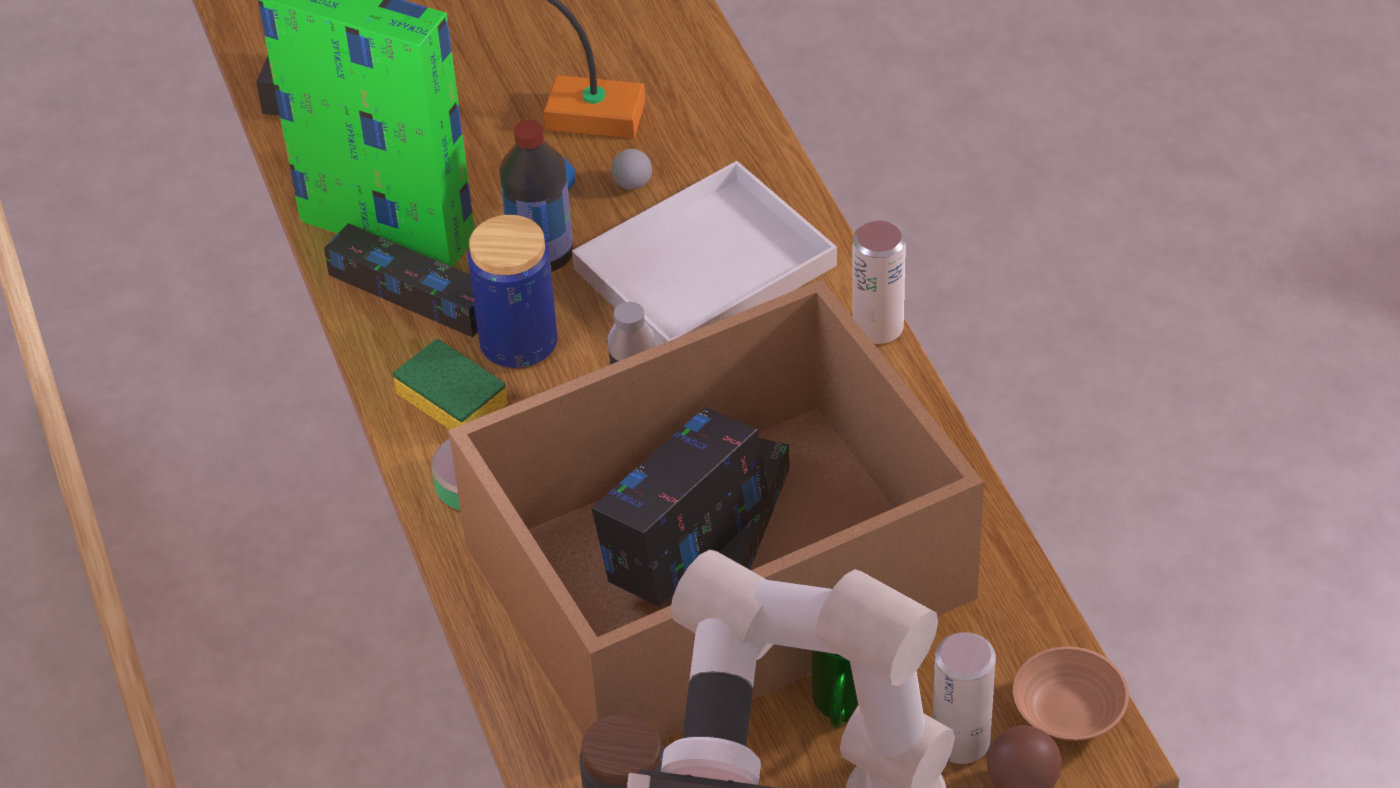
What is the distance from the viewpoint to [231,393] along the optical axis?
12.708 feet

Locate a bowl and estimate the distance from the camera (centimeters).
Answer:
(1071, 693), 264.5 centimeters

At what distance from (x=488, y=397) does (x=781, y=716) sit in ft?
1.57

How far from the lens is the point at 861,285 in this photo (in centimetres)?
290.2

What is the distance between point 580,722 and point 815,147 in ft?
5.57

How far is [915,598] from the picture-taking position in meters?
2.68

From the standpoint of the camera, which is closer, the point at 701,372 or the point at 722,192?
the point at 701,372

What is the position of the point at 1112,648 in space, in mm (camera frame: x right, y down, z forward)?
(508, 314, 3528)

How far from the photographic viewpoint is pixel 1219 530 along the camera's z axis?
11.972ft

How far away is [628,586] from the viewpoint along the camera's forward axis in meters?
2.70

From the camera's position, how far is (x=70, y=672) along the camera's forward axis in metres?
3.56

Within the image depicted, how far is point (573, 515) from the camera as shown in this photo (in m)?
2.81

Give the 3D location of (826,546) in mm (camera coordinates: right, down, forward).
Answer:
(113, 136, 2560)

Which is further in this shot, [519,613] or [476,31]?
[476,31]

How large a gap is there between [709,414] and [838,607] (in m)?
0.47

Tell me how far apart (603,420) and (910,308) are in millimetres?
1255

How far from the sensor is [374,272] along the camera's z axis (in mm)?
3006

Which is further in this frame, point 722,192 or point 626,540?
point 722,192

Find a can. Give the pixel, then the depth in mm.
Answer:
(879,280), 2886 mm
